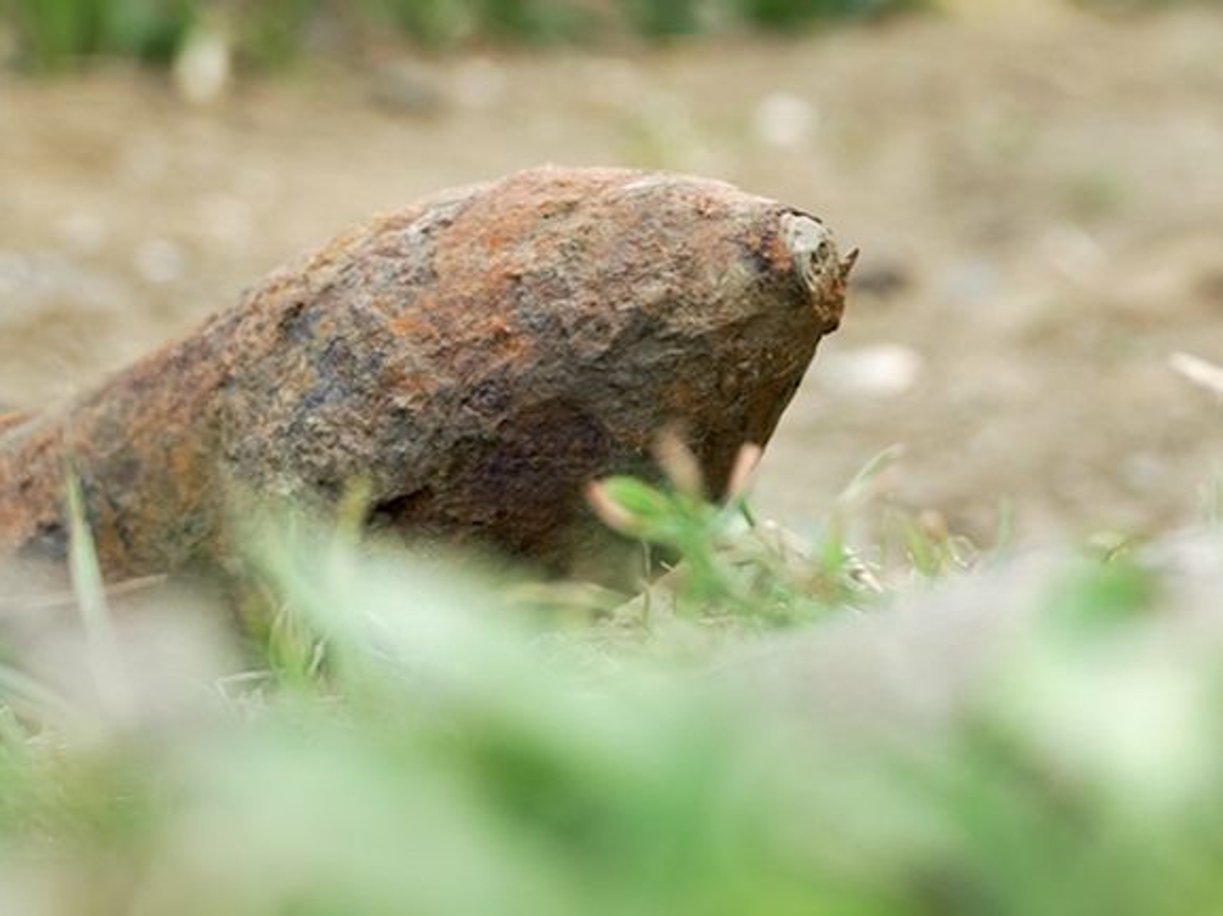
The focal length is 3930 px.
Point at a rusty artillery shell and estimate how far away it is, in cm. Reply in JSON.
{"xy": [418, 380], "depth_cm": 91.9}
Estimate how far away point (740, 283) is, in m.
0.900
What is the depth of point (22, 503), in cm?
102.2
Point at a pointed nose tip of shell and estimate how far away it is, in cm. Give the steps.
Position in the image: (819, 266)
Edges: (798, 215), (840, 319)
Size in the image = sqrt((840 - 798)**2 + (319 - 215)**2) = 112 px
Physical size ~ 2.6 cm
Distance from the camera = focal length * physical size / size in the image = 3930 * 2.6 / 112 = 91.2 cm
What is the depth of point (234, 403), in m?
0.958
